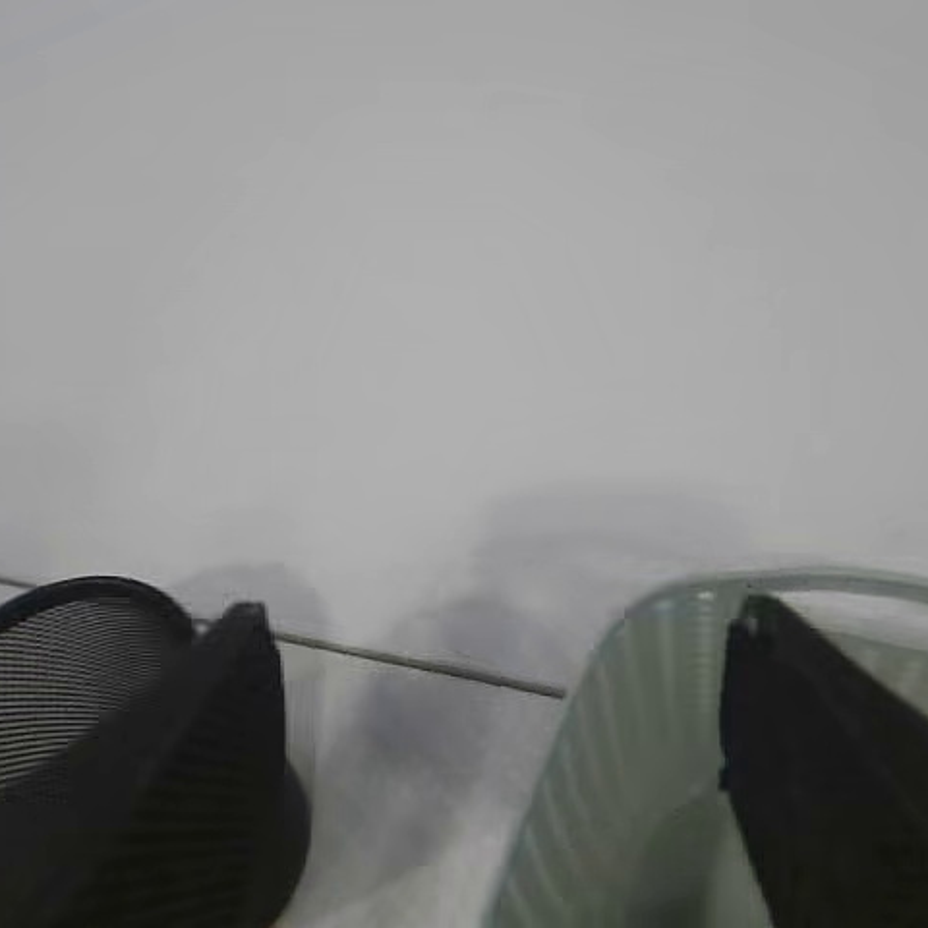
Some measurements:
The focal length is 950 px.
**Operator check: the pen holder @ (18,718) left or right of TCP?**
Left, no doubt.

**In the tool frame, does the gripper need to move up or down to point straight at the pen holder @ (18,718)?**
It's down in the gripper's frame.

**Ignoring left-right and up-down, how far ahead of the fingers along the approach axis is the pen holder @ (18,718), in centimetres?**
Around 12 centimetres forward.

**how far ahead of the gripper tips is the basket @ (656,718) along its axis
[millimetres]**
Roughly 116 millimetres ahead of the tips.

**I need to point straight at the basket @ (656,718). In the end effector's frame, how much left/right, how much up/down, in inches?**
Go 2 inches to the right and 5 inches down.

